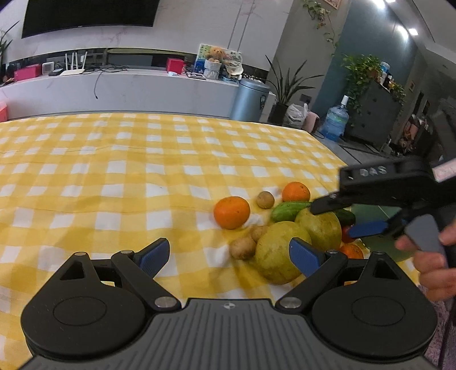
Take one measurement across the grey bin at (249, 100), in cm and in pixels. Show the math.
Real size: about 24.1 cm
Edges: (235, 97), (264, 105)
Size in the image = sqrt((264 - 235)^2 + (105 - 97)^2) = 30 px
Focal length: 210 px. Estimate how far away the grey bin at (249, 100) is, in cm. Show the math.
Depth = focal length * real size / size in the image = 210 * 24.1 / 30 = 168.7 cm
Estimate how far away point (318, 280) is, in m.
0.07
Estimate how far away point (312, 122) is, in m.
2.12
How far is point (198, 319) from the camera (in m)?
0.05
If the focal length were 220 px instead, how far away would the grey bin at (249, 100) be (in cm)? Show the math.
Depth = focal length * real size / size in the image = 220 * 24.1 / 30 = 176.7 cm
